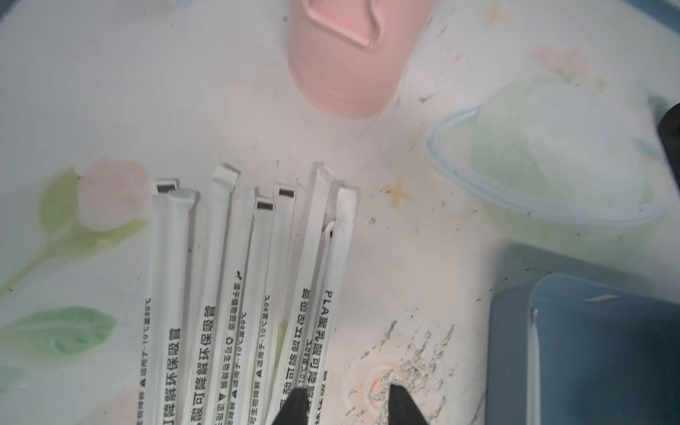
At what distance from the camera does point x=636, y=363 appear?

~8.0 inches

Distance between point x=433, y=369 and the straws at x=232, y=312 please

~5.6 inches

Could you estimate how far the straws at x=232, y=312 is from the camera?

~6.6 inches

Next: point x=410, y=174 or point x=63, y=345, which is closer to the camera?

point x=63, y=345

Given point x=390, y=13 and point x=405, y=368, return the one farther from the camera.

point x=405, y=368

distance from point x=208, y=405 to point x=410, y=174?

~7.9 inches

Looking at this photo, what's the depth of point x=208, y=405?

~6.0 inches

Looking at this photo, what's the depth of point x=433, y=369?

~7.1 inches

